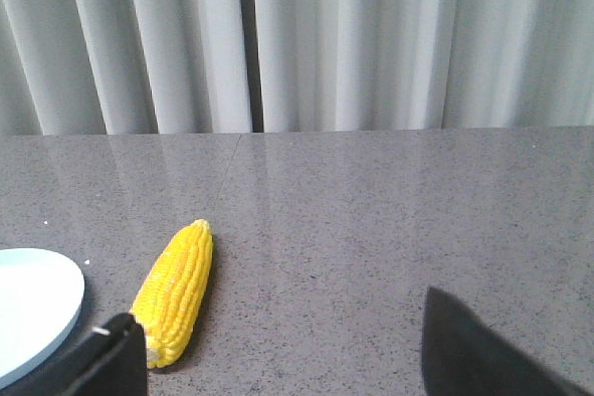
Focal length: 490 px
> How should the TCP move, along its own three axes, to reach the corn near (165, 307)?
8.9 cm left, 13.0 cm down, 22.7 cm forward
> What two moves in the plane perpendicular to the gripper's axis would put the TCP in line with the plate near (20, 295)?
24.3 cm left, 16.7 cm down
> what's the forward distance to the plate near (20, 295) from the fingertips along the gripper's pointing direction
30.5 cm
